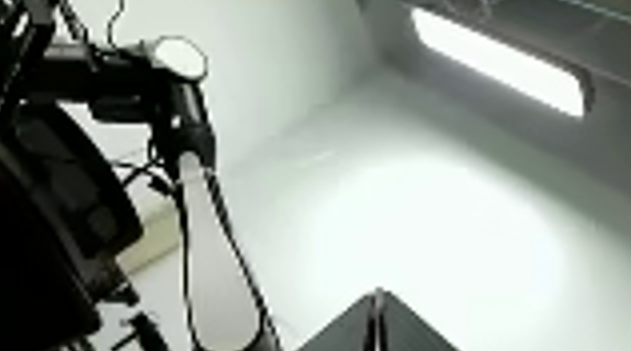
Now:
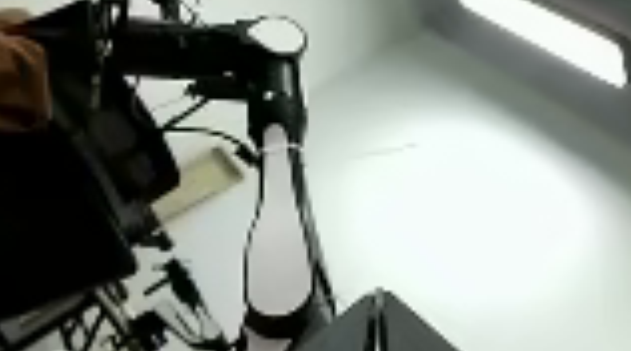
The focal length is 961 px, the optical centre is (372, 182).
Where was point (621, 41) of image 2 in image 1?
[577, 73]
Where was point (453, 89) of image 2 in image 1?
[417, 126]
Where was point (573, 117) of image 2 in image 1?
[536, 149]
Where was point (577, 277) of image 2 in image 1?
[547, 308]
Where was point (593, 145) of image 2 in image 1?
[557, 176]
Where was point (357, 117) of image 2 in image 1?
[323, 158]
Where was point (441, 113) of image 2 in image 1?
[406, 151]
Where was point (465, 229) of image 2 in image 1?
[435, 265]
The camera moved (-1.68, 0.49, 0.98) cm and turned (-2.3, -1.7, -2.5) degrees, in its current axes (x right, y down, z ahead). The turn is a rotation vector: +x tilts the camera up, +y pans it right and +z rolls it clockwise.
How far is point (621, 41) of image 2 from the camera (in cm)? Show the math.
Same point in image 1: (577, 73)
Lens distortion: small
Without the rotation = (577, 73) rotated by (2.3, 1.7, 2.5) degrees = (614, 43)
Parallax in x = 614 - 621 = -7 px, too small to triangulate
Depth by eye ≈ 374.0 cm
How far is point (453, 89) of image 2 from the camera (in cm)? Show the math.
Same point in image 1: (417, 126)
Lens distortion: small
Without the rotation = (417, 126) rotated by (2.3, 1.7, 2.5) degrees = (449, 90)
Parallax in x = 449 - 453 = -4 px, too small to triangulate
Depth by eye ≈ 506.0 cm
